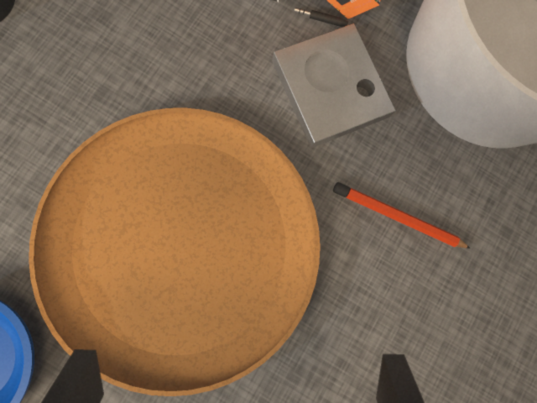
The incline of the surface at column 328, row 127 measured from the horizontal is 0°.
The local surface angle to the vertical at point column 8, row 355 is 90°.
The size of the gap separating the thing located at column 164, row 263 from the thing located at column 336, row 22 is 0.109 m.
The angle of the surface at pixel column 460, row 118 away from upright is 8°.
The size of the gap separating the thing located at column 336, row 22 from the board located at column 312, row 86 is 0.005 m.
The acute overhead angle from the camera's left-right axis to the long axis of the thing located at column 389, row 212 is 24°.
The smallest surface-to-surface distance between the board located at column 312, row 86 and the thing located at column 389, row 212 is 0.033 m.
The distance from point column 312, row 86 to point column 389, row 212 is 0.112 m.
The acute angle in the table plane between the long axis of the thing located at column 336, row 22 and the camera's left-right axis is 14°.
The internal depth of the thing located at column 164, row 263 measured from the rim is 0.013 m.
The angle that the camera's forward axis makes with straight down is 10°.
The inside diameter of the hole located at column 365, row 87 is 0.015 m.
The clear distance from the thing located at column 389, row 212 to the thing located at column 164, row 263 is 0.022 m.
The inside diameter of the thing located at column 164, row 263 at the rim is 0.193 m.
